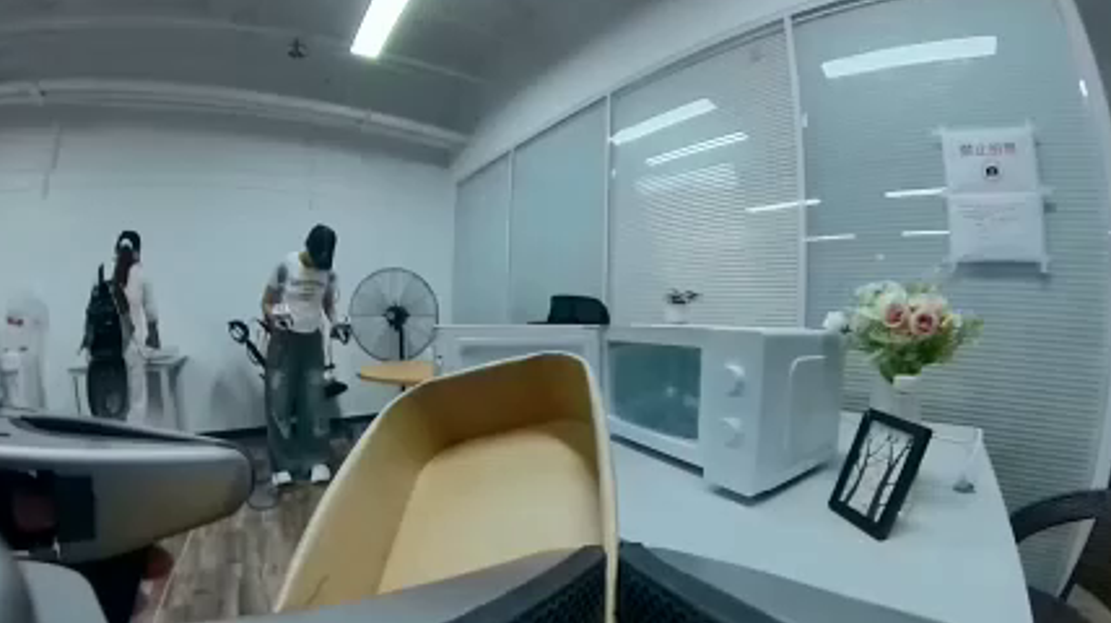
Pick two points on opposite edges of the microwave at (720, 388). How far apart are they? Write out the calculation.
Physical size ≈ 24.5 cm
Edge pixels: (718, 486), (722, 327)
Size in the image = sqrt((722 - 718)^2 + (486 - 327)^2) = 159 px
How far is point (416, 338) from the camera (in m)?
3.099
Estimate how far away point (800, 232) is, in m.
1.428
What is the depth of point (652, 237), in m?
1.953
